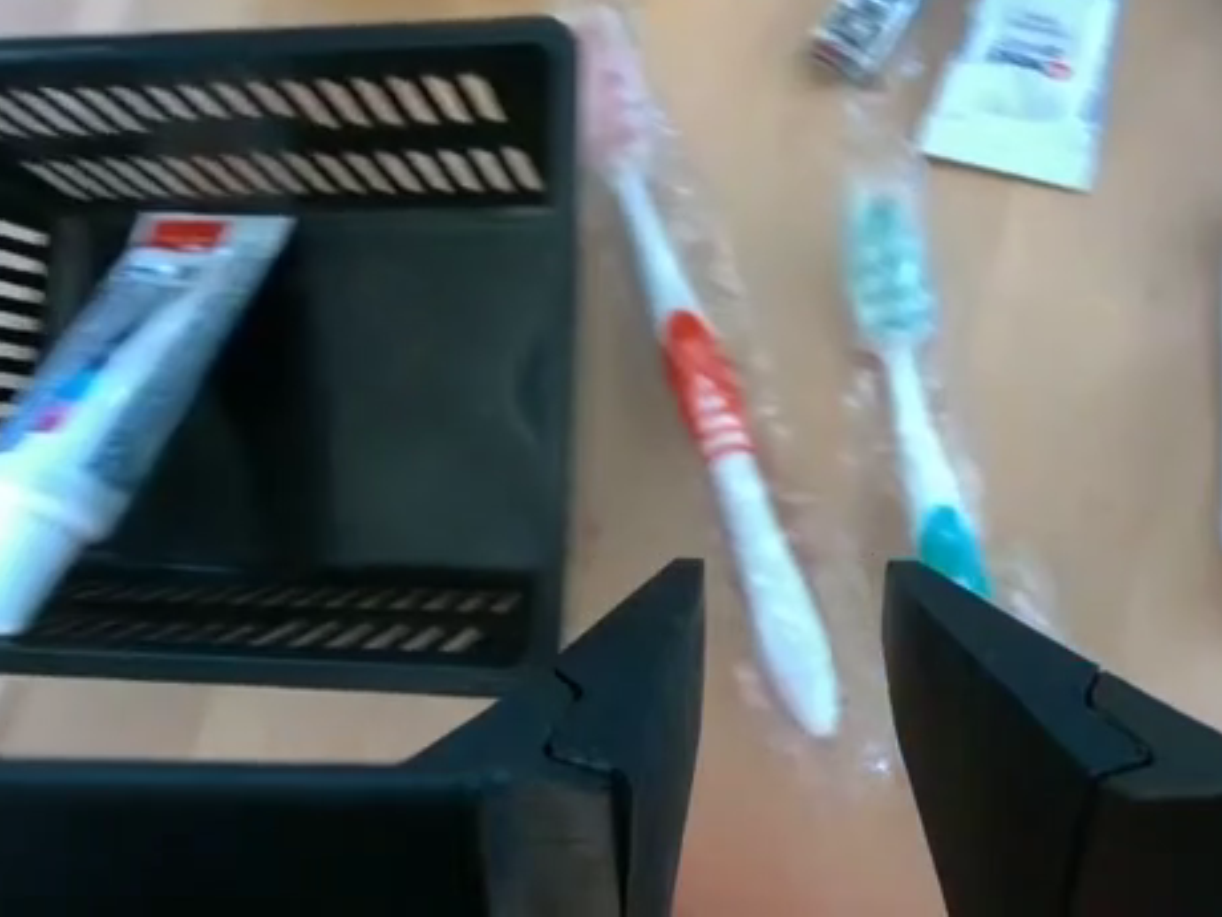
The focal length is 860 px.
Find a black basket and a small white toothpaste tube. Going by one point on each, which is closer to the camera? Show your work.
Black basket: pixel (328, 556), depth ≈ 19.6 cm
Small white toothpaste tube: pixel (57, 474), depth ≈ 15.2 cm
Compare the depths: 15.2 < 19.6
Answer: small white toothpaste tube
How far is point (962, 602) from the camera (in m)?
0.091
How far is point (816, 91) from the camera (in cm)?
19.3
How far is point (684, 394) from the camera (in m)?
0.184
